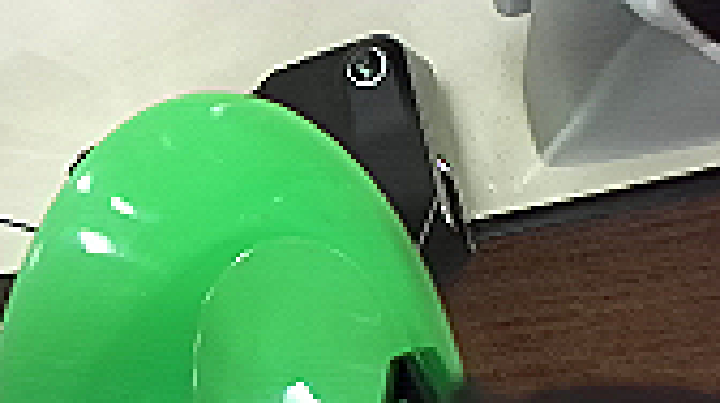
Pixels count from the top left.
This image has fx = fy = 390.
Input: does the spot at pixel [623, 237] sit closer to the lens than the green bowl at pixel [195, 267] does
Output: no
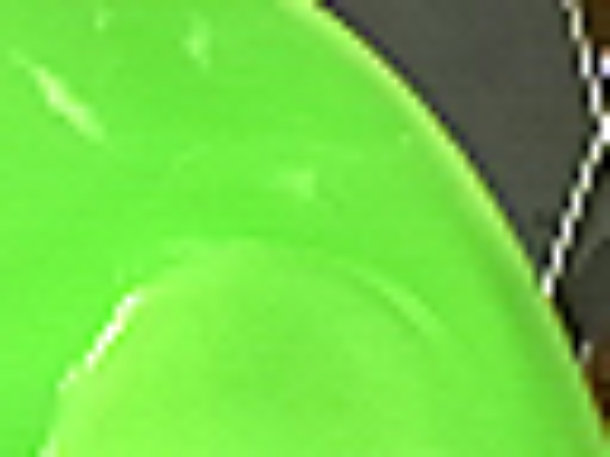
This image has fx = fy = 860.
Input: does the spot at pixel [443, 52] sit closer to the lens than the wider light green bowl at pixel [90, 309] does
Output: no
